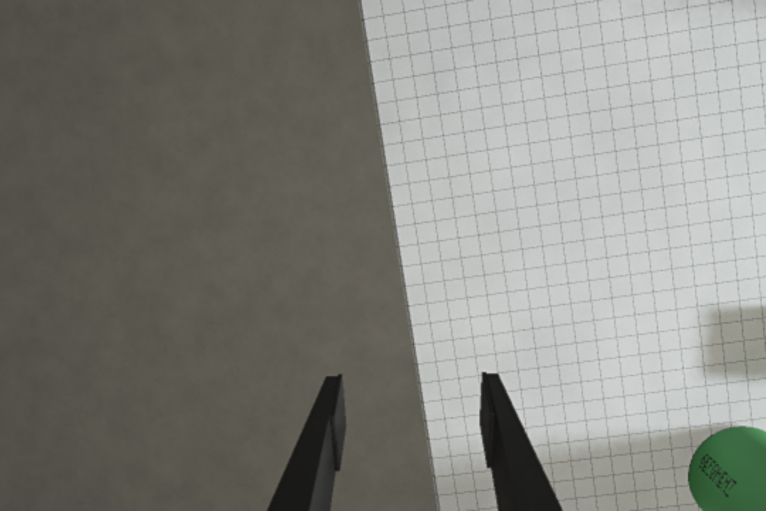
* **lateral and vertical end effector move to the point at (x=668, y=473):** right 135 millimeters, down 124 millimeters
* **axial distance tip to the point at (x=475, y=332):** 119 millimeters
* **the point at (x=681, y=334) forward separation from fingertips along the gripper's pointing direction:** 112 millimeters
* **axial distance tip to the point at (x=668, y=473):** 87 millimeters
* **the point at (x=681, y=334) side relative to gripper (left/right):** right
